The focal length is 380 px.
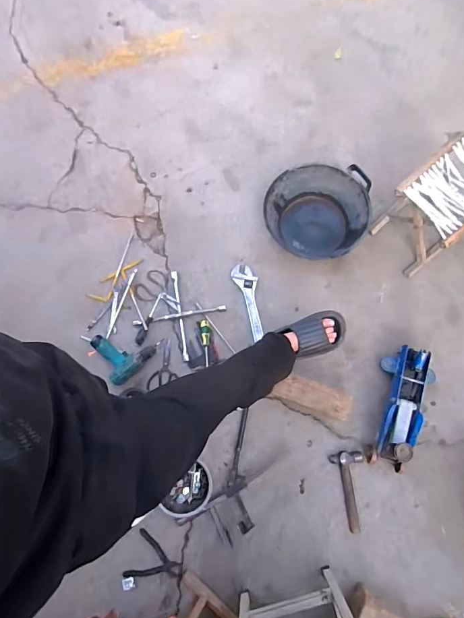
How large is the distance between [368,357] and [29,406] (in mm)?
1170

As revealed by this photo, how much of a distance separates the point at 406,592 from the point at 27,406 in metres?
1.327

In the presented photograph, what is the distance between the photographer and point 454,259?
1.400 metres

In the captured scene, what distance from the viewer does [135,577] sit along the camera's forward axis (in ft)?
3.958

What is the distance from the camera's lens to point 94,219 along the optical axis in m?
1.545

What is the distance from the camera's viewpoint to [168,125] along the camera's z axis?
156.8 cm

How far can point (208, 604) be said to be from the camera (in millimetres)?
1161

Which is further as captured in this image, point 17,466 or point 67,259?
point 67,259

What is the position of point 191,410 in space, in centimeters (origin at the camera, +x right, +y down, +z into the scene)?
(-7.3, 18.3, 68.6)

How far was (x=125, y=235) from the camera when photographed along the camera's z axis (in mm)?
1508

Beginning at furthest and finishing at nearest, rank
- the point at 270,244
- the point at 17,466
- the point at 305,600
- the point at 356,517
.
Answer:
the point at 270,244 → the point at 356,517 → the point at 305,600 → the point at 17,466

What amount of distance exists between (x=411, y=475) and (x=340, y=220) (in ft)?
3.055

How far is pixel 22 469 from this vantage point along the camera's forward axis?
0.904 ft

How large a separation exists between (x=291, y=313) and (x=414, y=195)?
0.545 meters

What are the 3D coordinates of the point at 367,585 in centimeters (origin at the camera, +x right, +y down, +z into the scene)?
(42.6, 87.1, 115.9)

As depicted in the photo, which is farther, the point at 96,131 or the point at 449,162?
the point at 96,131

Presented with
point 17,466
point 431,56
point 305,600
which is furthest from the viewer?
point 431,56

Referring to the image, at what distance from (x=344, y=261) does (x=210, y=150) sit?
27.18 inches

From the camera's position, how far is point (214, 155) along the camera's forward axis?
154.6cm

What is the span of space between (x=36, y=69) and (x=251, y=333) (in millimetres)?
1470

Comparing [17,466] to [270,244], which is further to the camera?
[270,244]

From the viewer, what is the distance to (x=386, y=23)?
1659 mm

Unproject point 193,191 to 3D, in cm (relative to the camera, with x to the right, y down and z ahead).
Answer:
(-15.1, -46.1, 152.2)
